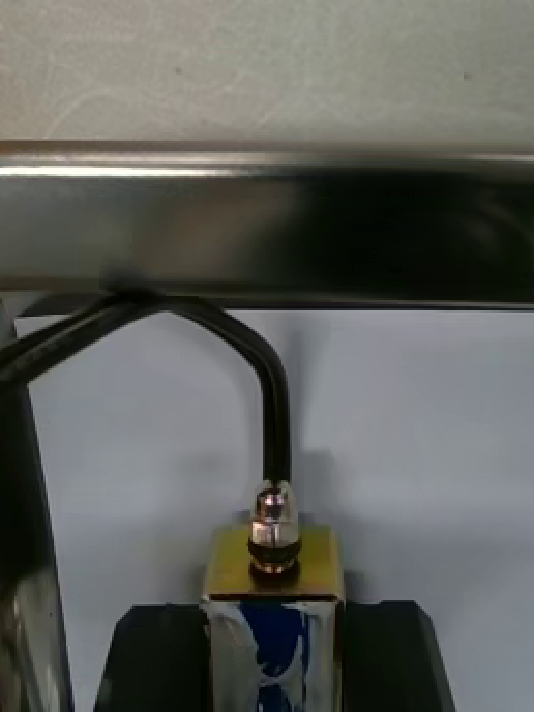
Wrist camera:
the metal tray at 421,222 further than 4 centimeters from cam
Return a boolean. true
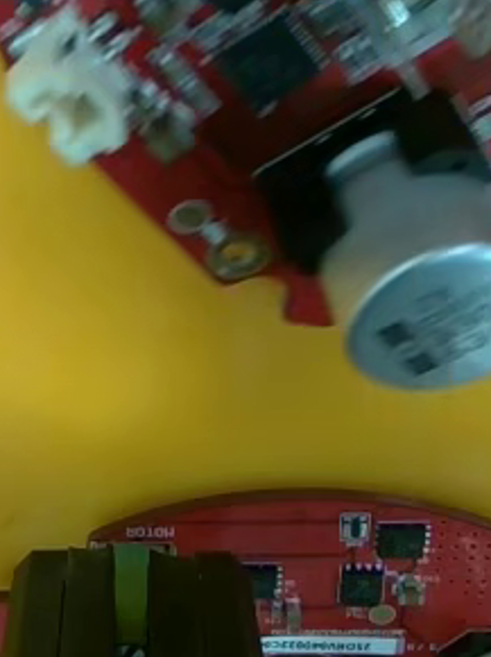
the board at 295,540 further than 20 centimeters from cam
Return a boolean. false
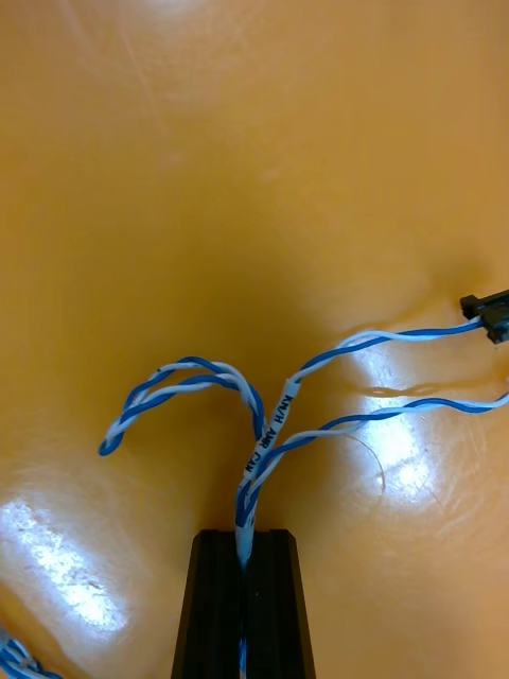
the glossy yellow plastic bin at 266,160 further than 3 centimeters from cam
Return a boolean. true
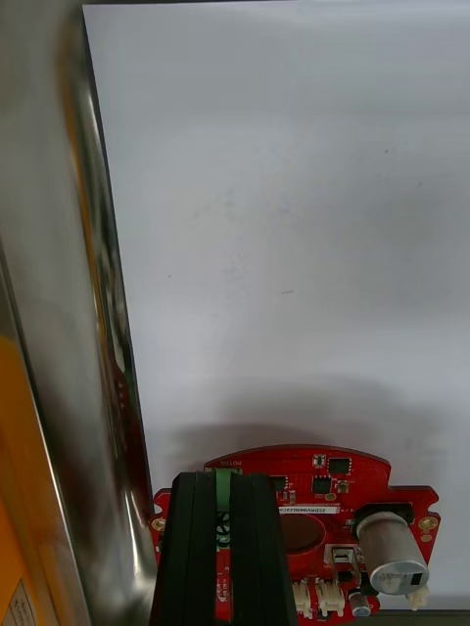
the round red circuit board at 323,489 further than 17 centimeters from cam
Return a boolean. false
